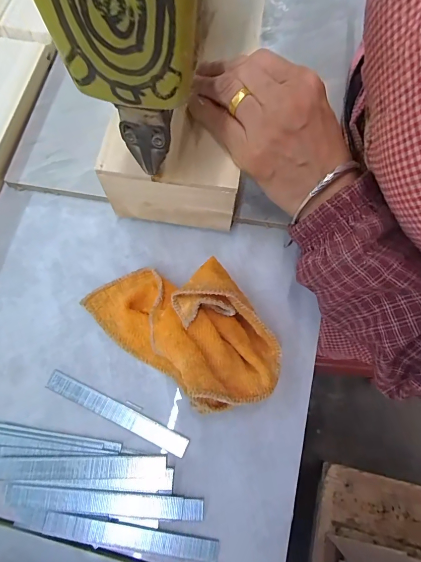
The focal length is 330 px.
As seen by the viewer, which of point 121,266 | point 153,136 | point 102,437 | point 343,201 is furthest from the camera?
point 121,266

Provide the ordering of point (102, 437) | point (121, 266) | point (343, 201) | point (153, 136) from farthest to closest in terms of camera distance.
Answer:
point (121, 266) → point (102, 437) → point (343, 201) → point (153, 136)

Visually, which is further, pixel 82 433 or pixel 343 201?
pixel 82 433

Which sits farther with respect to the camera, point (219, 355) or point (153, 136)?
point (219, 355)

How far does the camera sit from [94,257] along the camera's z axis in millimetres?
286

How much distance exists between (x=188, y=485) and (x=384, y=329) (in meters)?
0.17

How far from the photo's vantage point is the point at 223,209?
0.25 meters

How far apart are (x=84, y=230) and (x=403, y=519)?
532mm

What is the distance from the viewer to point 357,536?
42.9 cm

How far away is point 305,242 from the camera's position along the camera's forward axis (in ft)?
0.77

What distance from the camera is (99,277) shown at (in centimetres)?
28.0

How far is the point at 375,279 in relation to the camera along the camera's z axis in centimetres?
19.1

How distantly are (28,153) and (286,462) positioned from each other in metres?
0.34

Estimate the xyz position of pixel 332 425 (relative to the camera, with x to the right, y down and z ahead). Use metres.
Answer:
(0.333, 0.393, 0.898)

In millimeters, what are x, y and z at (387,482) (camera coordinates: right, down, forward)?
(241, 274, 449)

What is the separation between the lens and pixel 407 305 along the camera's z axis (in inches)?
7.63

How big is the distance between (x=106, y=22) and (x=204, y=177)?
0.12 meters

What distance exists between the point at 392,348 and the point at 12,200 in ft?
1.08

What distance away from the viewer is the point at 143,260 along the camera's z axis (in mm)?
286

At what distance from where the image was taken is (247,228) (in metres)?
0.30

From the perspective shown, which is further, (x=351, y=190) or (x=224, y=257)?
(x=224, y=257)

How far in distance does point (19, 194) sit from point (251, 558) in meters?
0.34

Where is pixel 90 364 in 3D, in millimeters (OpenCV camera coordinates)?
(-93, 65, 256)
